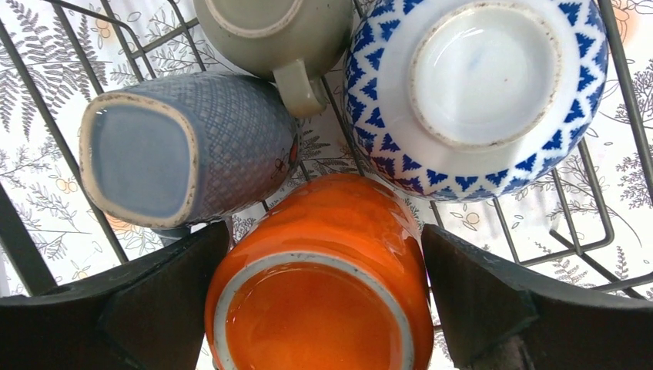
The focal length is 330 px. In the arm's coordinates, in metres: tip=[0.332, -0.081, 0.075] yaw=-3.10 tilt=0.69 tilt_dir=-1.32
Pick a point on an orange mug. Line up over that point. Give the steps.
Orange mug: pixel (318, 296)
Spot straight below the gripper: (323, 230)
Error right in the image: about 0.009 m
Error up in the image: about -0.003 m
Image right, in the arm's axes = (cos(yaw), sin(yaw)) = (cos(-3.10), sin(-3.10)) = (-0.999, -0.042)
Image up, in the arm's axes = (-sin(yaw), cos(yaw)) = (0.042, -0.999)
Move = error right * image right + error up * image up = 0.009 * (-0.999, -0.042) + (-0.003) * (0.042, -0.999) = (-0.009, 0.003) m
Target = tip + move = (0.332, -0.081) + (-0.009, 0.003) = (0.323, -0.078) m
Distance to move = sqrt((-0.009)^2 + 0.003^2) = 0.009 m
Lined up to begin with (within 0.02 m)? 0.009 < 0.02, so yes
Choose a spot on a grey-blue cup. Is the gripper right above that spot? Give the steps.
Grey-blue cup: pixel (189, 136)
Spot straight below the gripper: (323, 230)
Error right in the image: about -0.030 m
Error up in the image: about 0.044 m
Image right, in the arm's axes = (cos(yaw), sin(yaw)) = (cos(-3.10), sin(-3.10)) = (-0.999, -0.042)
Image up, in the arm's axes = (-sin(yaw), cos(yaw)) = (0.042, -0.999)
Move = error right * image right + error up * image up = -0.030 * (-0.999, -0.042) + 0.044 * (0.042, -0.999) = (0.032, -0.043) m
Target = tip + move = (0.332, -0.081) + (0.032, -0.043) = (0.364, -0.124) m
Distance to move = sqrt(0.032^2 + (-0.043)^2) = 0.054 m
Lined up (within 0.02 m)? 0.054 >= 0.02, so no
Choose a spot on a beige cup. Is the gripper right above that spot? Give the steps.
Beige cup: pixel (282, 38)
Spot straight below the gripper: (323, 230)
Error right in the image: about -0.013 m
Error up in the image: about 0.079 m
Image right, in the arm's axes = (cos(yaw), sin(yaw)) = (cos(-3.10), sin(-3.10)) = (-0.999, -0.042)
Image up, in the arm's axes = (-sin(yaw), cos(yaw)) = (0.042, -0.999)
Move = error right * image right + error up * image up = -0.013 * (-0.999, -0.042) + 0.079 * (0.042, -0.999) = (0.016, -0.078) m
Target = tip + move = (0.332, -0.081) + (0.016, -0.078) = (0.348, -0.159) m
Distance to move = sqrt(0.016^2 + (-0.078)^2) = 0.080 m
Lined up (within 0.02 m)? 0.080 >= 0.02, so no
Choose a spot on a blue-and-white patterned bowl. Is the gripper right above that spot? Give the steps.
Blue-and-white patterned bowl: pixel (474, 75)
Spot straight below the gripper: (323, 230)
Error right in the image: about 0.056 m
Error up in the image: about 0.064 m
Image right, in the arm's axes = (cos(yaw), sin(yaw)) = (cos(-3.10), sin(-3.10)) = (-0.999, -0.042)
Image up, in the arm's axes = (-sin(yaw), cos(yaw)) = (0.042, -0.999)
Move = error right * image right + error up * image up = 0.056 * (-0.999, -0.042) + 0.064 * (0.042, -0.999) = (-0.053, -0.066) m
Target = tip + move = (0.332, -0.081) + (-0.053, -0.066) = (0.279, -0.147) m
Distance to move = sqrt((-0.053)^2 + (-0.066)^2) = 0.085 m
Lined up (within 0.02 m)? 0.085 >= 0.02, so no
